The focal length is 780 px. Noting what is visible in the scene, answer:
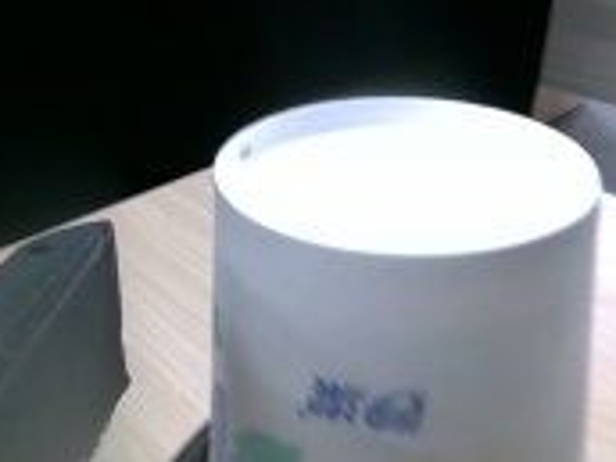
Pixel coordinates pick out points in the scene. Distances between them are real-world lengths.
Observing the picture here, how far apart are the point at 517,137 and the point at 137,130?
3.735ft

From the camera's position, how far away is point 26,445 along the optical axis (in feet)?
0.240

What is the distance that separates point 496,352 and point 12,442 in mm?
56

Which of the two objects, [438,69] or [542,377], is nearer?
[542,377]

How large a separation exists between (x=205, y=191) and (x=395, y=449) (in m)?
0.444

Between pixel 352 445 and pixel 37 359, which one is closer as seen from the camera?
pixel 37 359

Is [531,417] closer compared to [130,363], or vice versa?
[531,417]

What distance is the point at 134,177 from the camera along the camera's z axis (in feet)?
4.044

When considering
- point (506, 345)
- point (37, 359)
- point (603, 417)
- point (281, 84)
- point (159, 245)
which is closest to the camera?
point (37, 359)

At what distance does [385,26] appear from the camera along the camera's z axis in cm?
149.8

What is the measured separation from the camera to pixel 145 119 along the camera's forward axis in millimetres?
1217

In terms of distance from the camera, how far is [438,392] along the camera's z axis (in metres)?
0.096

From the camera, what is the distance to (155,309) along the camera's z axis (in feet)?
1.371

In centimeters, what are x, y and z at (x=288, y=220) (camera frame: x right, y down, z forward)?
(-0.2, -0.1, 9.7)

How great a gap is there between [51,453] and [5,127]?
106.8 centimetres

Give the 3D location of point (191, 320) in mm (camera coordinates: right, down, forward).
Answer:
(-61, 46, 410)

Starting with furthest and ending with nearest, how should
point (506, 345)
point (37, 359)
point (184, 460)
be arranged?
point (184, 460), point (506, 345), point (37, 359)

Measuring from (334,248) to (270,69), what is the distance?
1321mm

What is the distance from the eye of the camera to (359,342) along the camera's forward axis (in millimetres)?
95

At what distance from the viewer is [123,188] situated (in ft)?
4.014

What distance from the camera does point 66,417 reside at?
8.3cm

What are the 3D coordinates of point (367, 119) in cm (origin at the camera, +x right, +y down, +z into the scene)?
(1.0, -1.9, 13.2)

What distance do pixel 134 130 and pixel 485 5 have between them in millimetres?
685
